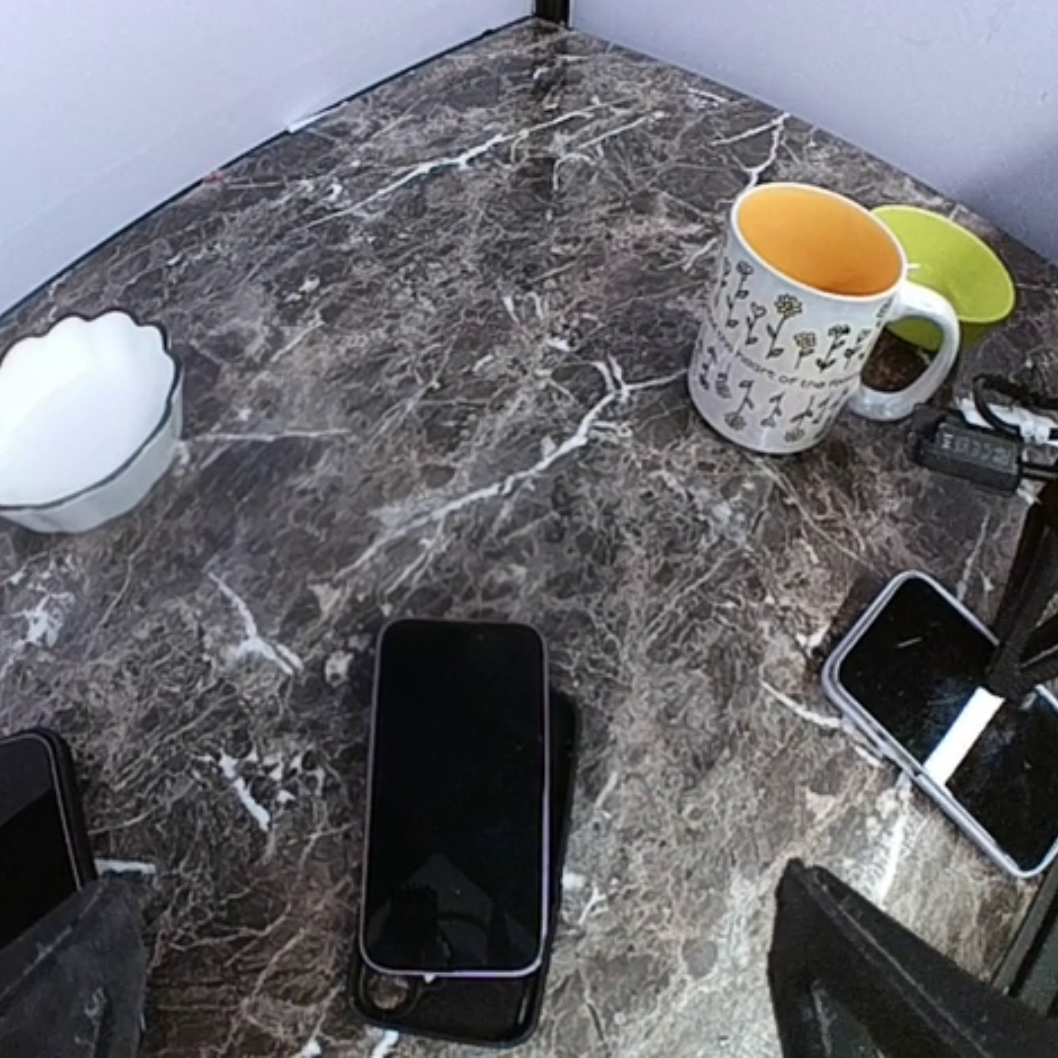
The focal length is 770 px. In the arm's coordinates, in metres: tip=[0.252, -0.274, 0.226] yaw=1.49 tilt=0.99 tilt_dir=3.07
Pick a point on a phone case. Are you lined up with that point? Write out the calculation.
Phone case: at (455, 1011)
Spot straight below the gripper: (468, 950)
Offset right in the image ≈ -0.006 m
Offset up in the image ≈ -0.025 m
Image right, in the arm's axes = (cos(yaw), sin(yaw)) = (cos(1.49), sin(1.49)) = (0.081, 0.997)
Image up, in the arm's axes = (-sin(yaw), cos(yaw)) = (-0.997, 0.081)
Move = offset right × image right + offset up × image up = -0.006 × (0.081, 0.997) + (-0.025) × (-0.997, 0.081) = (0.024, -0.008) m
Goal = tip + move = (0.252, -0.274) + (0.024, -0.008) = (0.276, -0.282) m
Length of the move = √(0.024² + (-0.008)²) = 0.025 m
Lined up (within 0.02 m)? 0.025 ≥ 0.02, so no
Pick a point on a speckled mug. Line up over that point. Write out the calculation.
Speckled mug: at (791, 305)
Spot straight below the gripper: (468, 950)
Offset right in the image ≈ 0.145 m
Offset up in the image ≈ 0.234 m
Image right, in the arm's axes = (cos(yaw), sin(yaw)) = (cos(1.49), sin(1.49)) = (0.081, 0.997)
Image up, in the arm's axes = (-sin(yaw), cos(yaw)) = (-0.997, 0.081)
Move = offset right × image right + offset up × image up = 0.145 × (0.081, 0.997) + 0.234 × (-0.997, 0.081) = (-0.222, 0.164) m
Goal = tip + move = (0.252, -0.274) + (-0.222, 0.164) = (0.030, -0.110) m
Length of the move = √((-0.222)² + 0.164²) = 0.276 m
Lined up before the move (within 0.02 m)? 0.276 ≥ 0.02, so no
